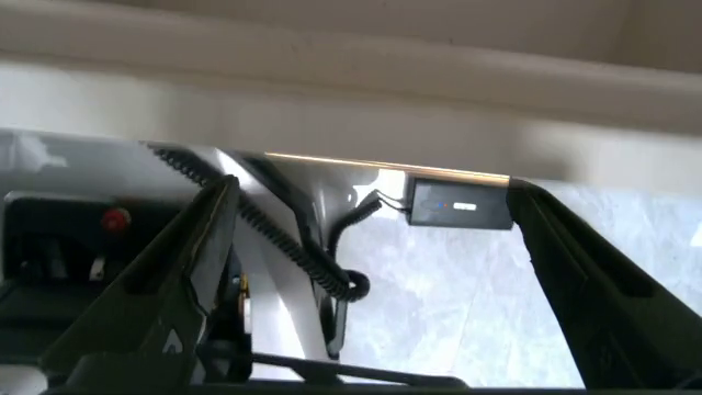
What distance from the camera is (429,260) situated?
0.77 m

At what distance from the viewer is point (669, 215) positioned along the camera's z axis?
2.408 feet

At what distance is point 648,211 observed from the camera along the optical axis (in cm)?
72.8

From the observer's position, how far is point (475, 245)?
76.0cm

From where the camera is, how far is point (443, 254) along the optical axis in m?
0.77
